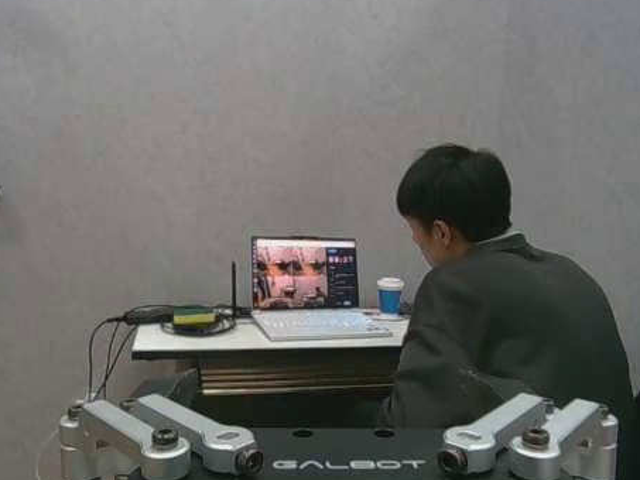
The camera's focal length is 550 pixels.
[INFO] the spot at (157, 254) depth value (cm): 179.8
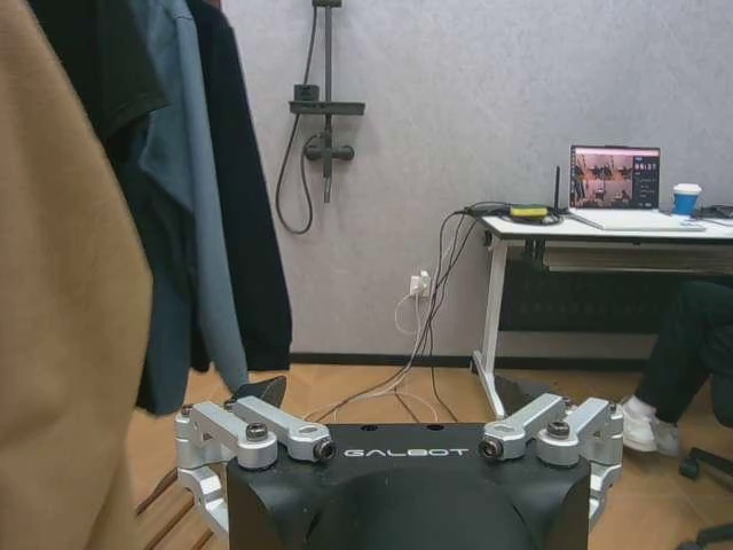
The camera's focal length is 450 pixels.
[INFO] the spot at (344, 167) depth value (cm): 182.6
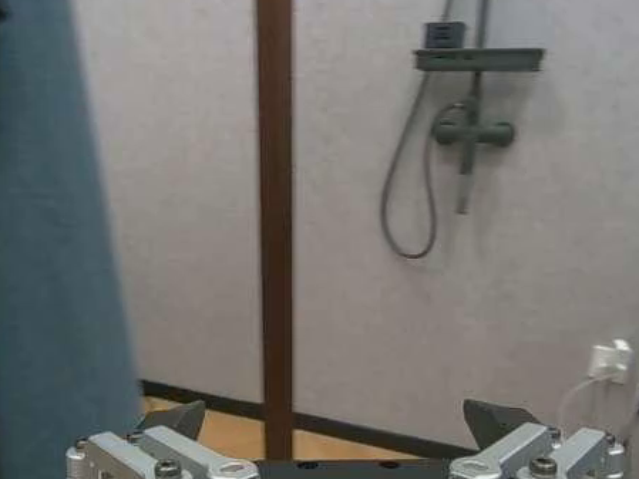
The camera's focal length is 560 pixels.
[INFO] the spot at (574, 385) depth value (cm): 145.7
